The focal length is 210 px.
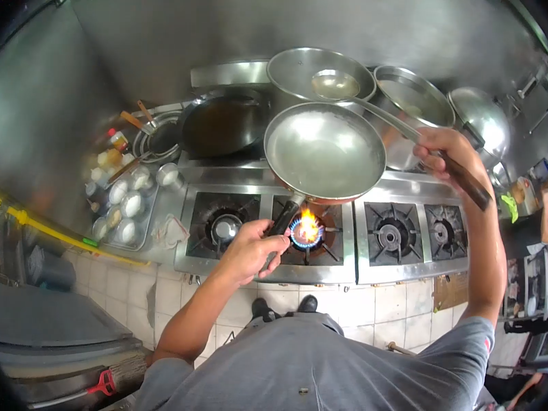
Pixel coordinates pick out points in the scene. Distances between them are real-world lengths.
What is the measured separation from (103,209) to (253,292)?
1.114 meters

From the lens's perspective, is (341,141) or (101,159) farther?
(101,159)

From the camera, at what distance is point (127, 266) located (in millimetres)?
1521

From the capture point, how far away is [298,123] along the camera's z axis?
0.521 m

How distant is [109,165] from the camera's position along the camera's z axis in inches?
30.47

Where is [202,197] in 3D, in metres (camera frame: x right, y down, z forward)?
(-0.336, -0.039, 0.952)

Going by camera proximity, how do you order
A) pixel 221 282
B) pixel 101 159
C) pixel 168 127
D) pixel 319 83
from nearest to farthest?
1. pixel 221 282
2. pixel 319 83
3. pixel 101 159
4. pixel 168 127

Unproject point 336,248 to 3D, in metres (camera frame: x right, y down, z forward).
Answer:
(0.260, 0.176, 0.834)

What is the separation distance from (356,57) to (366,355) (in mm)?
1021

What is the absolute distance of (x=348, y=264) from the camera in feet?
2.654

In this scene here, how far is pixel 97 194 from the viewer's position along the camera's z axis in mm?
741

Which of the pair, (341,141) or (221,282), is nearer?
(221,282)

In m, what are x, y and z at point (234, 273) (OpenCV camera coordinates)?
(-0.056, 0.097, 0.289)

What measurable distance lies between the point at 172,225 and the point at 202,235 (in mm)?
142

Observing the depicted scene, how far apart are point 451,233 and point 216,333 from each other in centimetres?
169.9

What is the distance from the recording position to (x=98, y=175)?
2.449 feet

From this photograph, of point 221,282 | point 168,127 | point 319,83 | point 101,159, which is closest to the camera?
point 221,282

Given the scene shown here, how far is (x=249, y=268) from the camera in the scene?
0.292m

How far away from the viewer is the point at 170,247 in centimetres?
81.8

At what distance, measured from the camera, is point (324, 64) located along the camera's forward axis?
583 millimetres

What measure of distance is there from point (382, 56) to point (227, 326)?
1889 mm

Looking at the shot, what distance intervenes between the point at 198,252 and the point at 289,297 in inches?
33.68

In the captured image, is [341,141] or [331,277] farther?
[331,277]
